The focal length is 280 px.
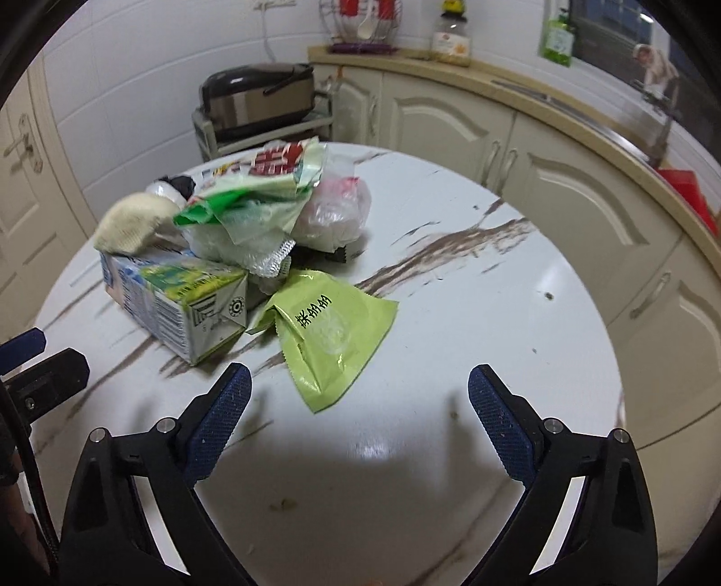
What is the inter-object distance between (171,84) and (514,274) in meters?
1.111

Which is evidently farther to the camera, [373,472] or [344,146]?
[344,146]

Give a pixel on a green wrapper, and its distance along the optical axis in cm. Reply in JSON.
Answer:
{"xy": [336, 335], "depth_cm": 14.8}

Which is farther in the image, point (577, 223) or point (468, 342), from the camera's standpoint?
point (577, 223)

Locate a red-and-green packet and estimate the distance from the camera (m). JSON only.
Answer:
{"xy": [270, 176], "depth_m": 0.133}

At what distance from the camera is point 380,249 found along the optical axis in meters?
0.209

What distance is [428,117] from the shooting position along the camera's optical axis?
2.033 feet

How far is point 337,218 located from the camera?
15.8 centimetres

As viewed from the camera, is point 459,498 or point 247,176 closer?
point 459,498

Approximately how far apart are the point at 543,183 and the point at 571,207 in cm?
8.0

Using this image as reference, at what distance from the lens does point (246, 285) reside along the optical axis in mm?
146

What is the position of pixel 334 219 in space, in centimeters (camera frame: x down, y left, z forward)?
(-4.1, 1.3, 15.8)

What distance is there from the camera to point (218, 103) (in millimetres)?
589

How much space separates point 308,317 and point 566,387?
16.9 centimetres

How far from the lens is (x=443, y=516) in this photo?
97mm

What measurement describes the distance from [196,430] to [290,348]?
7.7 cm

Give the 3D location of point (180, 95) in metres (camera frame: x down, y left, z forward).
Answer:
(-0.685, 0.625, 0.650)

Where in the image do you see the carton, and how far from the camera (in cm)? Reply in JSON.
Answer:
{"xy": [180, 306], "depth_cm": 10.8}

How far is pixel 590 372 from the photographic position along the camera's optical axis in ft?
0.459

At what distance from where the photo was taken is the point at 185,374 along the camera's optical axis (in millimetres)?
140
